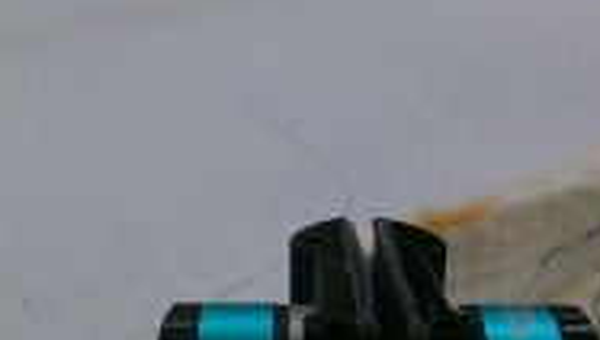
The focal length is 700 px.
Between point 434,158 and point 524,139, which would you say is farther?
point 524,139

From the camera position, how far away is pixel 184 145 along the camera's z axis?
26.7cm

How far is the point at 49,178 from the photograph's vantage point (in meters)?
0.24

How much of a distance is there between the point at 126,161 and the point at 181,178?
21 mm

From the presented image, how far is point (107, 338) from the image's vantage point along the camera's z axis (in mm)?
188

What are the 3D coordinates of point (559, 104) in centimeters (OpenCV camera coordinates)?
(12.7, -3.1, 34.8)

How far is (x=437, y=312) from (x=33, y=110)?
0.23 metres

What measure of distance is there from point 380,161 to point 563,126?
0.346 feet

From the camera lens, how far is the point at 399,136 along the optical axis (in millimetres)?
299

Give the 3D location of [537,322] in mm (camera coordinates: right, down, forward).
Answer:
(28, 18, 82)

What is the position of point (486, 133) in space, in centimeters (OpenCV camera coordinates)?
(8.2, -1.6, 31.4)

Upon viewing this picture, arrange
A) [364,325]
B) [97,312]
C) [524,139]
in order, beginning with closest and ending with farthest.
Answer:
[364,325], [97,312], [524,139]

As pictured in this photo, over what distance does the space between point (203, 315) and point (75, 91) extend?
0.719ft

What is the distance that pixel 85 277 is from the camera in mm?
205

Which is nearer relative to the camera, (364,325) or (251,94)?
(364,325)

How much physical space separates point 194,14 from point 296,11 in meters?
0.06

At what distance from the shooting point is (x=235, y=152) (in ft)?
0.88

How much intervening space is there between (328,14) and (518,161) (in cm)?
14.1

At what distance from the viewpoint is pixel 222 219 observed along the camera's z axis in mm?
237

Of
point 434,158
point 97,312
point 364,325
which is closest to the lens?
point 364,325

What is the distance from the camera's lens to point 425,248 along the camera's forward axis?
9.7 centimetres

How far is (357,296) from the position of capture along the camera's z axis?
0.09 m

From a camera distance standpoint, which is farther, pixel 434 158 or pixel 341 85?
pixel 341 85
